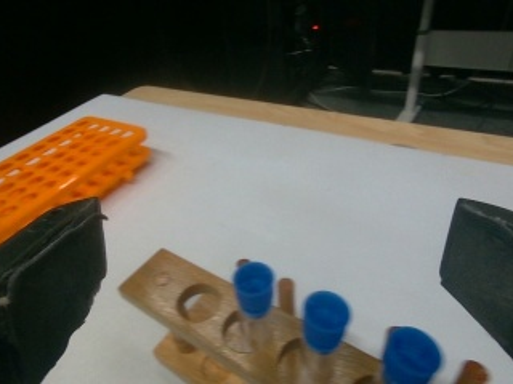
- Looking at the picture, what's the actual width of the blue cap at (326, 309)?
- From the image, the width of the blue cap at (326, 309) is estimated at 1.5 centimetres.
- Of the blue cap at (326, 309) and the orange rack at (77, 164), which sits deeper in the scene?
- From the camera's viewpoint, the farther of the blue cap at (326, 309) and the orange rack at (77, 164) is the orange rack.
